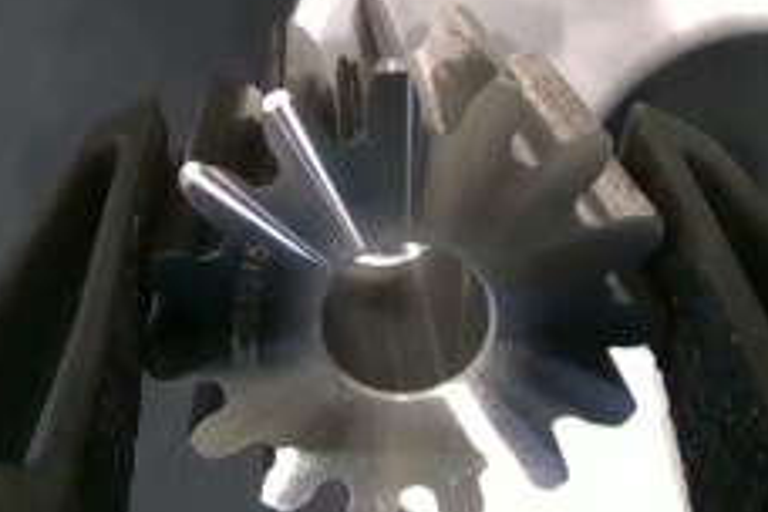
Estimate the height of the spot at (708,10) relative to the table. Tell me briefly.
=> Relative to the table, the height of the spot at (708,10) is 0.0 centimeters.
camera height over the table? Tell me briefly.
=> The camera is 15.2 centimeters above the table.
